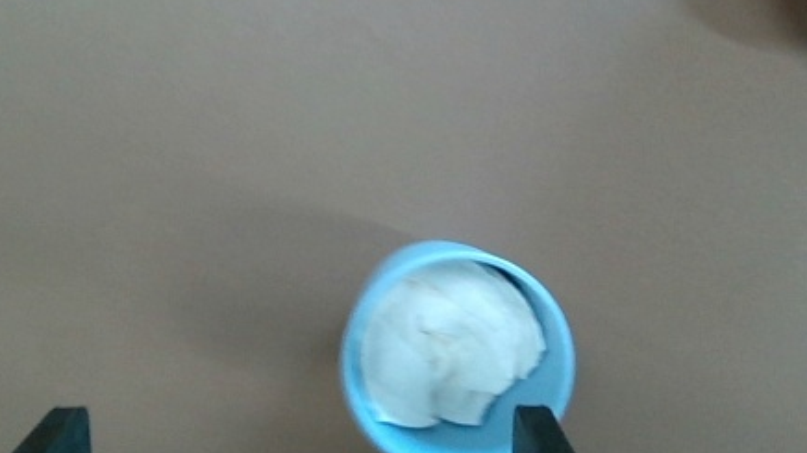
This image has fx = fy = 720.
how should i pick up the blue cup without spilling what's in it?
grip it gently, keep it upright
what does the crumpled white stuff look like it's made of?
thin paper or soft cloth
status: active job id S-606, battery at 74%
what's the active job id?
the active job id is S-606.
What is the lateral distance, with direction, from the gripper tips to the cup near (458, 354) in meters?
0.053 to the right
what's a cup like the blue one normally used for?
it's normally used for holding drinks.
How far does the TCP still need to travel forward to reach the level of the cup near (458, 354) in meters? Leave out the unit.
0.114
